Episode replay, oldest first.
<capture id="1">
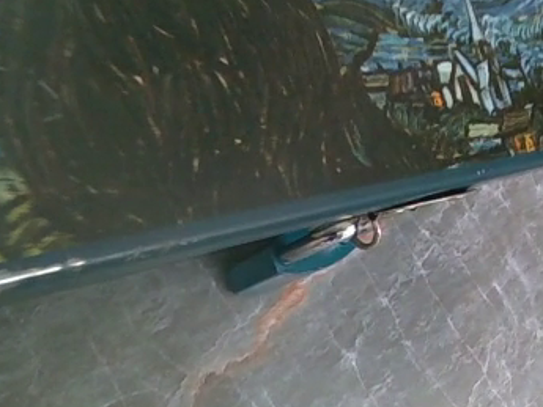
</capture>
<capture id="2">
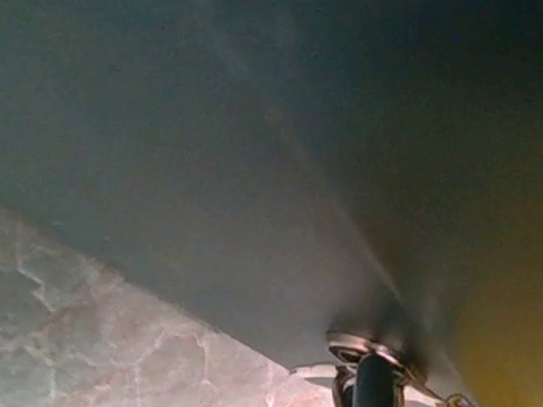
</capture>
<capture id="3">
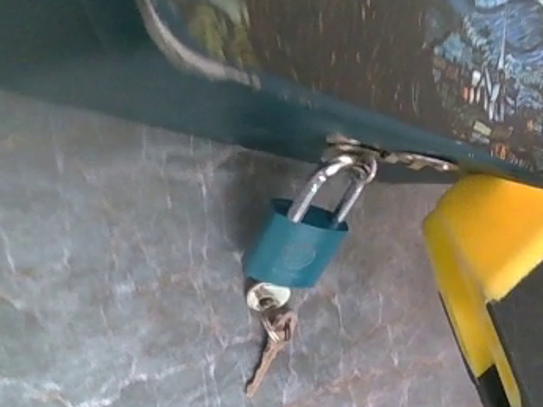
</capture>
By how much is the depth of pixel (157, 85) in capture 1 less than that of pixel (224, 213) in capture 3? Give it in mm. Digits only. 113
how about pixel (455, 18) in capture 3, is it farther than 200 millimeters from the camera no
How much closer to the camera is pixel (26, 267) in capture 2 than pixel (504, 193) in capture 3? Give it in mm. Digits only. 50
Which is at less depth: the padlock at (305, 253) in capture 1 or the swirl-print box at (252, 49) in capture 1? swirl-print box
